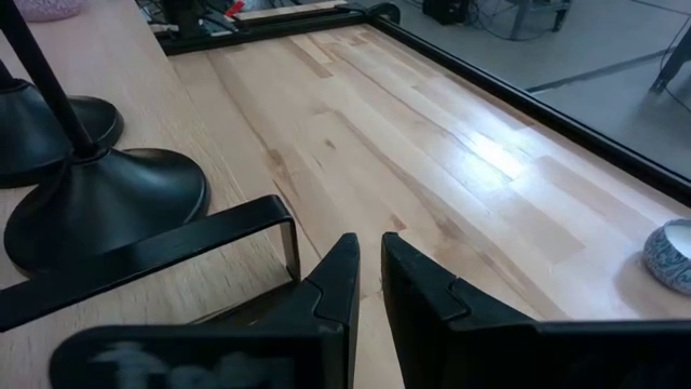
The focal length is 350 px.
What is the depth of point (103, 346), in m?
0.03
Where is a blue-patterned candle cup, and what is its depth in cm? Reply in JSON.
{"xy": [667, 243], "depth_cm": 28.0}
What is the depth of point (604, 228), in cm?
33.6
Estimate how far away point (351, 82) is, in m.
0.55
